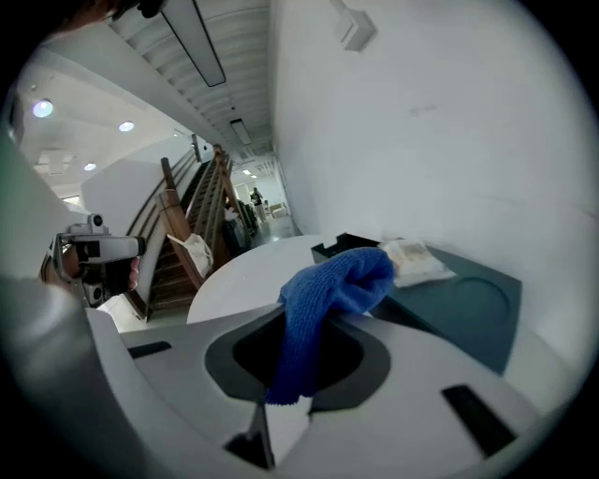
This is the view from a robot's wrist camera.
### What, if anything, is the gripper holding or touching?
The gripper is holding a blue knitted cloth.

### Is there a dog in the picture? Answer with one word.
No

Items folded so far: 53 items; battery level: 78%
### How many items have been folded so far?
So far, 53 items have been folded.

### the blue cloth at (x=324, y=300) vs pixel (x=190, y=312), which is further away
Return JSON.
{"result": "pixel (x=190, y=312)"}

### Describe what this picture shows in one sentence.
A wide-angle view in a bright indoor space shows a blue knitted item in front of a round white table, with a dark tray and a clear packet to the right and a wooden staircase in the background.

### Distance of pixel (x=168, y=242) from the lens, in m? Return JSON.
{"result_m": 2.10}

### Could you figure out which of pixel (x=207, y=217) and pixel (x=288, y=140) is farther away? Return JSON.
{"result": "pixel (x=207, y=217)"}

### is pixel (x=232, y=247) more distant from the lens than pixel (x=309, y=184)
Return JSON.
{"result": true}

